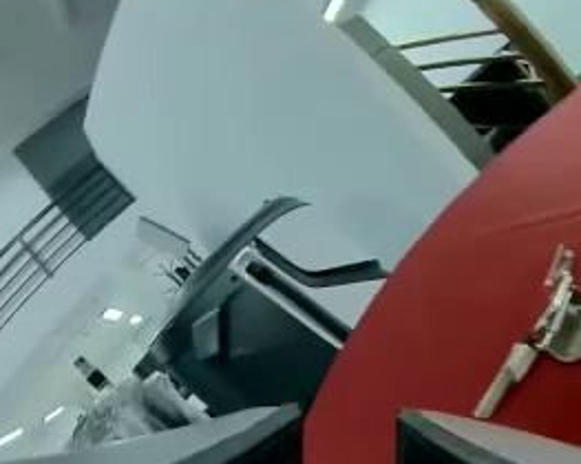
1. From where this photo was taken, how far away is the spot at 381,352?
475 mm.
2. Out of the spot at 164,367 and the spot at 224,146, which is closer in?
The spot at 164,367.
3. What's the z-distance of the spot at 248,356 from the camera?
891 mm.
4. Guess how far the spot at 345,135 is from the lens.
1111 mm.
